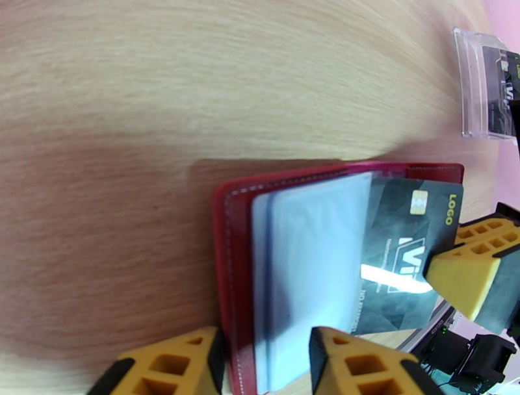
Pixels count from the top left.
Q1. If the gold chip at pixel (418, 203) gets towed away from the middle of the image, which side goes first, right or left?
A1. right

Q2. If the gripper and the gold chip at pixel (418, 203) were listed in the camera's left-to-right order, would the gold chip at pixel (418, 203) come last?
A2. yes

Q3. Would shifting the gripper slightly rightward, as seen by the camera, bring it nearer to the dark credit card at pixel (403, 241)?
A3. yes

